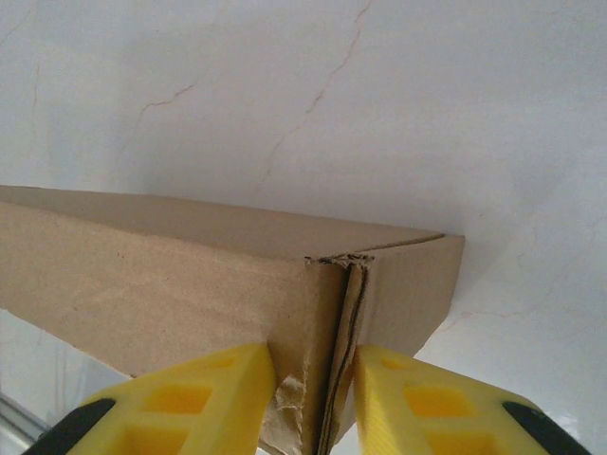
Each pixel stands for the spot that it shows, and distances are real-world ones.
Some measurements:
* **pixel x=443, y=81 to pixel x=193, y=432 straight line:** 213 mm.
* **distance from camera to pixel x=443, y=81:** 209 mm.
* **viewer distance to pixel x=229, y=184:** 300 mm.
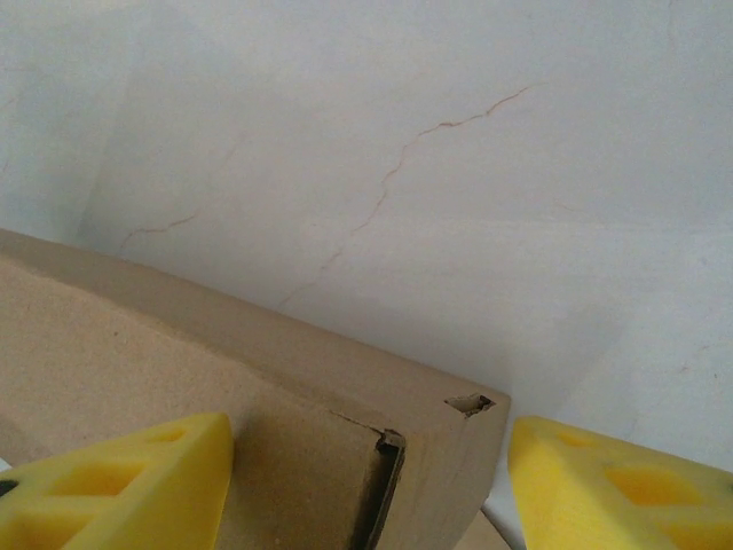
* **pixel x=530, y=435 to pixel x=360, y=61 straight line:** 257 mm.
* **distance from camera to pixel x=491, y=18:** 244 mm.
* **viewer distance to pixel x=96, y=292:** 132 mm.
